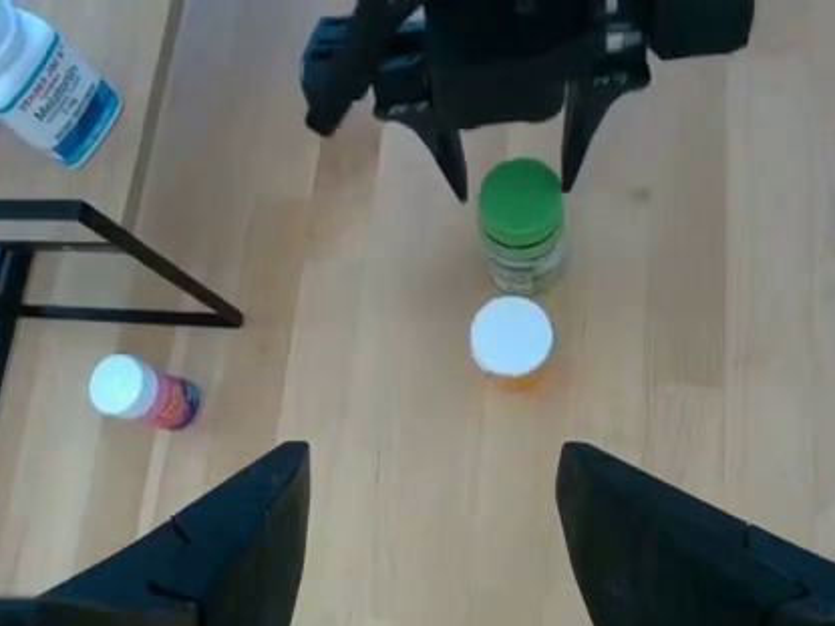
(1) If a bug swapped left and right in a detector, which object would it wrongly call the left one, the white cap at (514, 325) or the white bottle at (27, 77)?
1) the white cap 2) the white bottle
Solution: 1) the white cap
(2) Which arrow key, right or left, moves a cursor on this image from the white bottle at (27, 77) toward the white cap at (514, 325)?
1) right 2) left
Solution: 1) right
